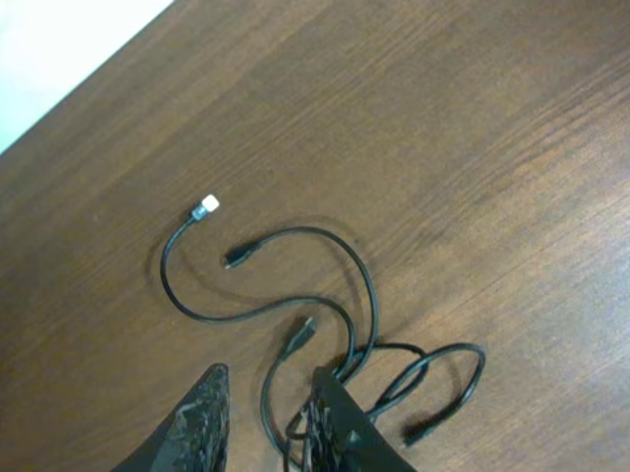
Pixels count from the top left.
**So how far away from us is the point at [588, 452] in this picture? Answer in mm. Answer in JSON.**
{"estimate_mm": 372}

**Estimate depth: the point at [152, 341]. Answer in mm. Answer in JSON.**
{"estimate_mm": 458}

**Camera distance of the point at [508, 81]? Answer in mm. Answer in JSON.**
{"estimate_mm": 427}

**The point at [410, 240] — depth? Answer in mm. Answer in JSON.**
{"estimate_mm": 422}

**Camera-to-point at [530, 375] range? Answer in mm. Answer in JSON.**
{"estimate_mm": 388}

**What's the depth to the point at [373, 310]? Answer in mm. Answer in JSON.**
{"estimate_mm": 410}

**Camera-to-point at [576, 114] range? Answer in mm. Answer in JSON.**
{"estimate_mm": 411}

